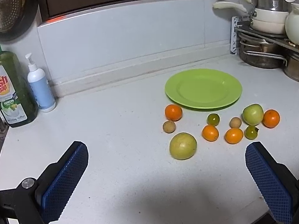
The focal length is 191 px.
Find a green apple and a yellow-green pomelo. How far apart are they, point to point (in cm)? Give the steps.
Green apple: at (253, 114), depth: about 38.5 cm
Yellow-green pomelo: at (183, 146), depth: about 32.5 cm
Offset across the image: about 16.6 cm
Depth offset = 38.5 - 32.5 = 6.0 cm
Straight-line distance = sqrt(offset across the image^2 + depth offset^2) = sqrt(16.6^2 + 6.0^2) = 17.7 cm
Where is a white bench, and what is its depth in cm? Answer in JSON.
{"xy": [112, 188], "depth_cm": 29.3}
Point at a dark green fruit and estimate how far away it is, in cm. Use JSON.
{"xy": [251, 132], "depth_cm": 35.9}
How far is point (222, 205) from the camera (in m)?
0.252
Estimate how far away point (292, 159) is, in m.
0.302
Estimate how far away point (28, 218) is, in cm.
4.3
